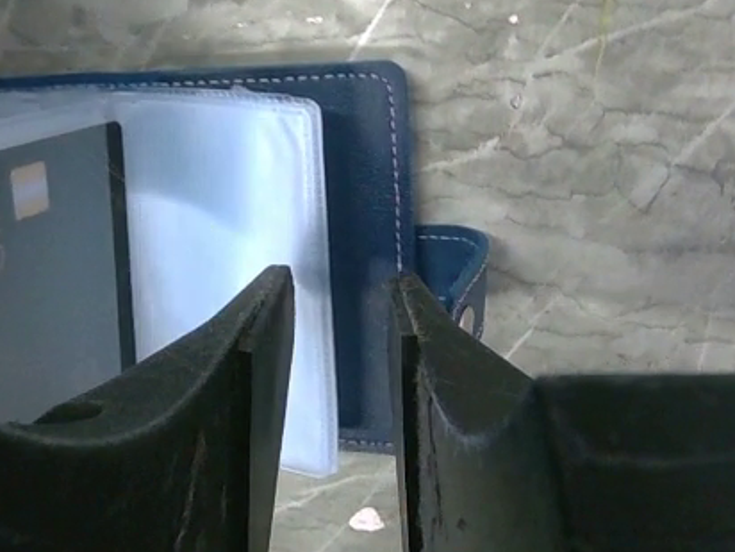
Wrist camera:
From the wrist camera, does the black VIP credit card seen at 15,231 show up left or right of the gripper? Left.
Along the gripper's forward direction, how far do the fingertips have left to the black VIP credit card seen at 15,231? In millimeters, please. Approximately 7 mm.
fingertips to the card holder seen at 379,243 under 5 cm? Yes.
